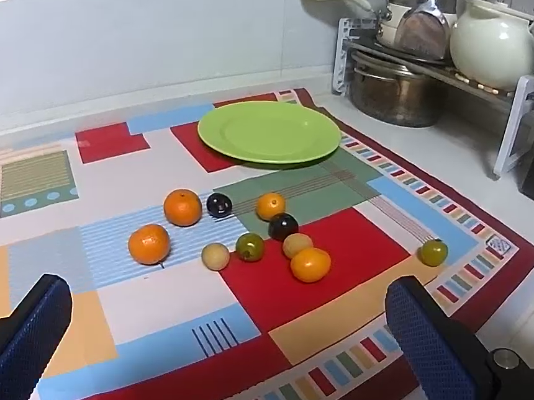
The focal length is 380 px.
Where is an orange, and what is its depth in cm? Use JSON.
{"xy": [148, 242], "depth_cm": 33.9}
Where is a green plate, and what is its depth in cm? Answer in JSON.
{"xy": [282, 133], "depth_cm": 59.9}
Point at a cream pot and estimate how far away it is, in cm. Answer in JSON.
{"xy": [493, 46], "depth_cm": 43.4}
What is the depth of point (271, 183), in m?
0.48
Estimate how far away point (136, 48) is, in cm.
57.5
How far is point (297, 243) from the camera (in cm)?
35.2
